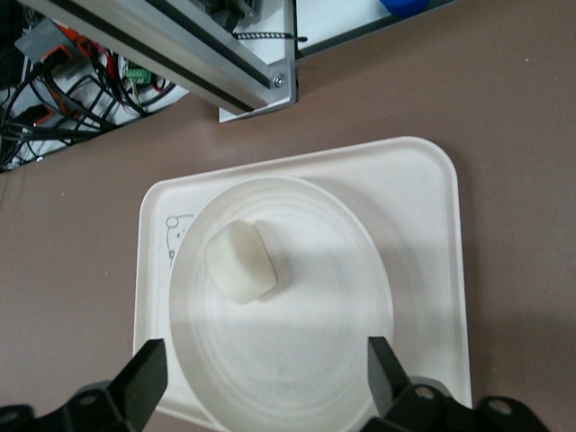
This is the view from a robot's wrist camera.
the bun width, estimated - 49 millimeters
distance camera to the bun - 259 millimeters
